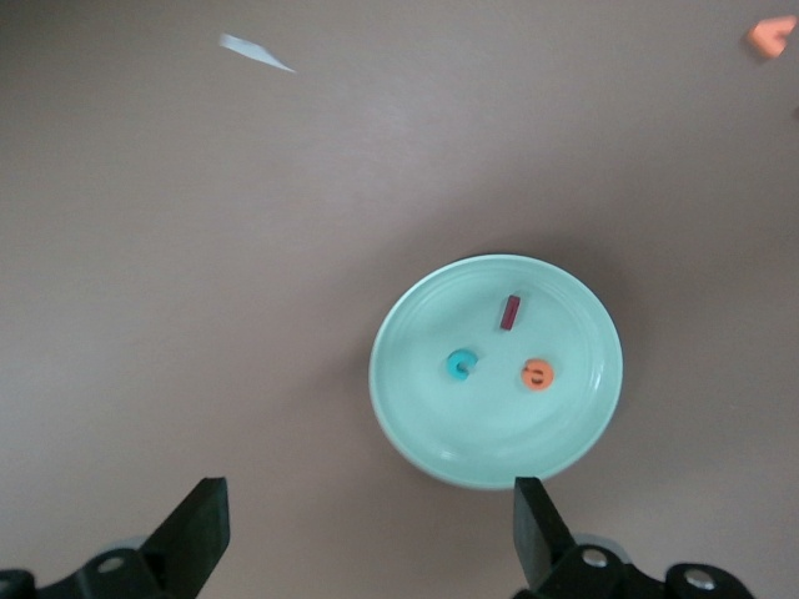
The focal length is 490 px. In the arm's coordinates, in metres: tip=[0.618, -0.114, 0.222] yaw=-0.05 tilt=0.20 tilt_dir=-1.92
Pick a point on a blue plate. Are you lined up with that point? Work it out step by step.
Blue plate: at (478, 429)
Where the gripper would land: (406, 306)
Error right in the picture ≈ 0.060 m
Error up in the picture ≈ -0.112 m
Picture right, in the arm's axes = (cos(yaw), sin(yaw)) = (cos(-0.05), sin(-0.05)) = (0.999, -0.050)
Picture up, in the arm's axes = (-sin(yaw), cos(yaw)) = (0.050, 0.999)
Move = error right × picture right + error up × picture up = 0.060 × (0.999, -0.050) + (-0.112) × (0.050, 0.999) = (0.054, -0.115) m
New position = tip + move = (0.618, -0.114) + (0.054, -0.115) = (0.672, -0.229) m
Length of the move = √(0.054² + (-0.115)²) = 0.127 m
Lined up (within 0.02 m)? 0.127 ≥ 0.02, so no
